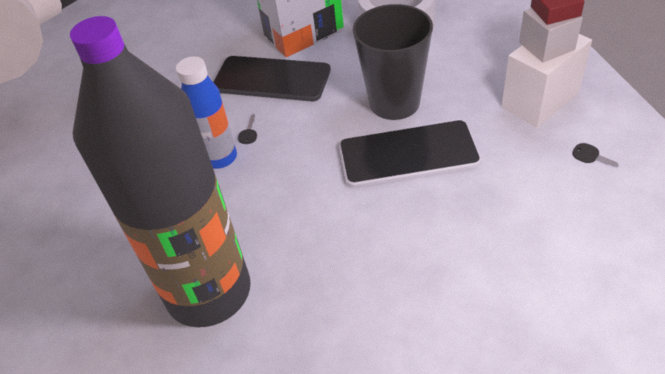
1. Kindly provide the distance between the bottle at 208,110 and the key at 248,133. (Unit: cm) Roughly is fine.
around 10 cm
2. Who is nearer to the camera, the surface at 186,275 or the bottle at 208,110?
the surface at 186,275
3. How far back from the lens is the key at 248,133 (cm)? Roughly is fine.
around 79 cm
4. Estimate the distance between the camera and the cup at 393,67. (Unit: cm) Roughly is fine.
around 71 cm
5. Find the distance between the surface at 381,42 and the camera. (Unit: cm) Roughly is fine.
around 78 cm
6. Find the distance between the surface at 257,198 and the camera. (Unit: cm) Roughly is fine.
around 73 cm
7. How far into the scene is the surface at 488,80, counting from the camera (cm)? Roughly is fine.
around 82 cm
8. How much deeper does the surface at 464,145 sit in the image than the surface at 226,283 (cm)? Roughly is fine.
around 14 cm
